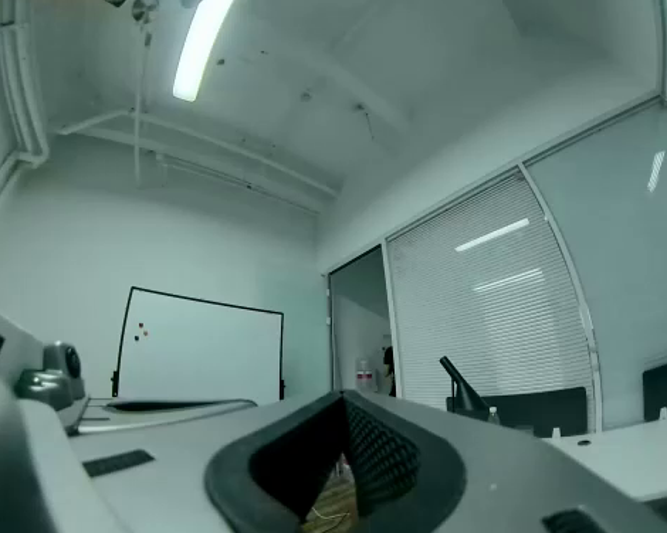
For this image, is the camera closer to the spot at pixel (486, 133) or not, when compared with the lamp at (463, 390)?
No
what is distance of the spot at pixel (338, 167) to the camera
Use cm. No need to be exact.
Approximately 269 cm
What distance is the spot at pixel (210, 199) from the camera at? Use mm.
Approximately 2262 mm
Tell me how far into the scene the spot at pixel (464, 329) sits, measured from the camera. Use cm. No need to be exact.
Approximately 116 cm
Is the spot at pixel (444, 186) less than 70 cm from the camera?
No
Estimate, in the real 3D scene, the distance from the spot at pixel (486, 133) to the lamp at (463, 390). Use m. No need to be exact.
Approximately 1.80 m
